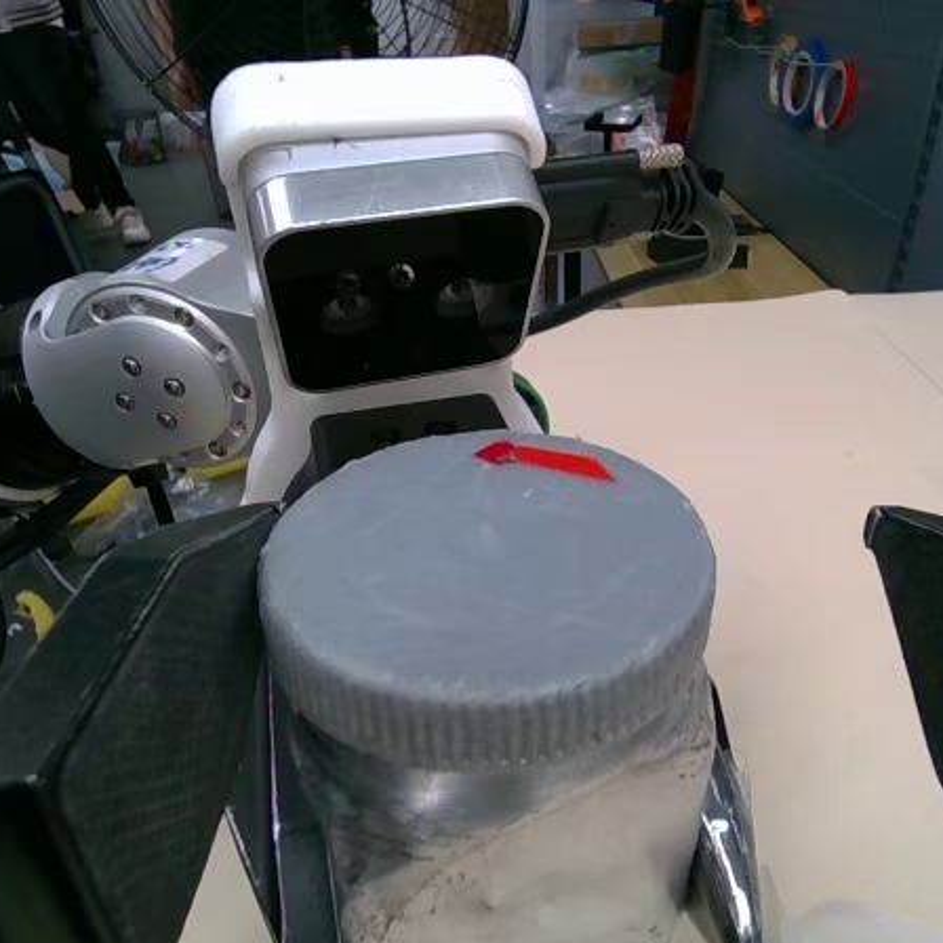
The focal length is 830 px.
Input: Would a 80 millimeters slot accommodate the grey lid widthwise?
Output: yep
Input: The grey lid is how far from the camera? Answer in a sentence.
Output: It's 78 millimeters away.
